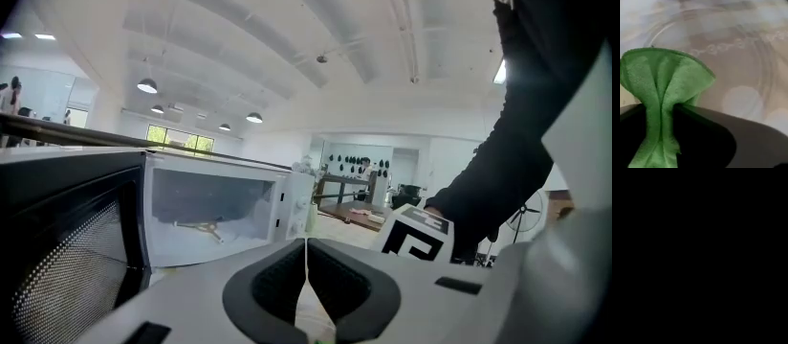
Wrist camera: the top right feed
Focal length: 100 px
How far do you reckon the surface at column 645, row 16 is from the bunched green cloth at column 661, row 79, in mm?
203
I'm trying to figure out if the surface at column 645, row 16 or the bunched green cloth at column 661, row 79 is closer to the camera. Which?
bunched green cloth at column 661, row 79
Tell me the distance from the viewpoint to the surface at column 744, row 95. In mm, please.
169
